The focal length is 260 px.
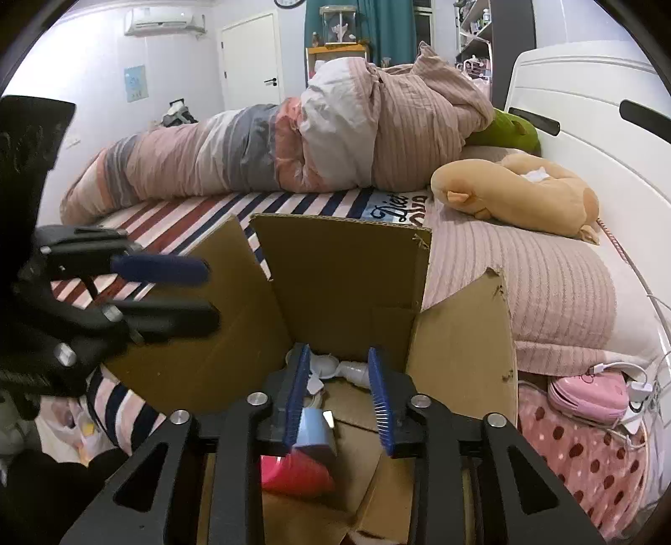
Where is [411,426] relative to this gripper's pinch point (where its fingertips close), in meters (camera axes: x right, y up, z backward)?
(0.023, -0.008, 0.059)

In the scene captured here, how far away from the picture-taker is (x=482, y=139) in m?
0.53

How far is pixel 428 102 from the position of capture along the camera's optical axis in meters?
0.41

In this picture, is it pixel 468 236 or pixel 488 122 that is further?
pixel 488 122

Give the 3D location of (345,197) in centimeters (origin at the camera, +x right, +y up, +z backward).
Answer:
(2.7, 21.7, -60.7)

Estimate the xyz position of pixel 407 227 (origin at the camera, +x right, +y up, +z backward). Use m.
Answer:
(0.042, 0.034, -0.142)

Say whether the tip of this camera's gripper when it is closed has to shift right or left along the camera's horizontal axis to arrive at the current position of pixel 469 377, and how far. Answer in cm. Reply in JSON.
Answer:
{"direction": "right", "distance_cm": 6.2}

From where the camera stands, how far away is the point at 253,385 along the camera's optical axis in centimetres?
22.3

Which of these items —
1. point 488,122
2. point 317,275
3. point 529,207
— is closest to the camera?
point 317,275

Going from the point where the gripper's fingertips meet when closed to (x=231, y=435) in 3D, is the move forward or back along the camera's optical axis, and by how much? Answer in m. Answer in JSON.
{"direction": "back", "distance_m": 0.069}

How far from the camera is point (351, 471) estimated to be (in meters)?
0.19

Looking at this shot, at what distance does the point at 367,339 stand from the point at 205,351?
138 mm

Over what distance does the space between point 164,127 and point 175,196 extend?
0.938 ft

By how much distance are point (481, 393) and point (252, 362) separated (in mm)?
190

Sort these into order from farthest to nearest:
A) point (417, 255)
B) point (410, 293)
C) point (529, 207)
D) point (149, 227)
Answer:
point (149, 227) > point (529, 207) > point (410, 293) > point (417, 255)

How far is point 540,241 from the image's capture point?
261mm

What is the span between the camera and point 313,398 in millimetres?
237

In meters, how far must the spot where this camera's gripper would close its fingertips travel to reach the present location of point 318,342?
0.14

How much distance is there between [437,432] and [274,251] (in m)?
0.17

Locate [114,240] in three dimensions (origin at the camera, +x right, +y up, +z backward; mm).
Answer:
(-129, 27, -109)

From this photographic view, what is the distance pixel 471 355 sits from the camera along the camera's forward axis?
0.11m

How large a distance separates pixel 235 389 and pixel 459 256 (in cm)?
27.9

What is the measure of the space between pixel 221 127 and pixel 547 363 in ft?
2.71

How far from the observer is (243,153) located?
56.4cm

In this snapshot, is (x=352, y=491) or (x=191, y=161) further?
(x=191, y=161)

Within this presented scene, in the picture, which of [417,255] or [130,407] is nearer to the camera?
[417,255]

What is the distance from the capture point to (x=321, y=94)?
0.45 metres
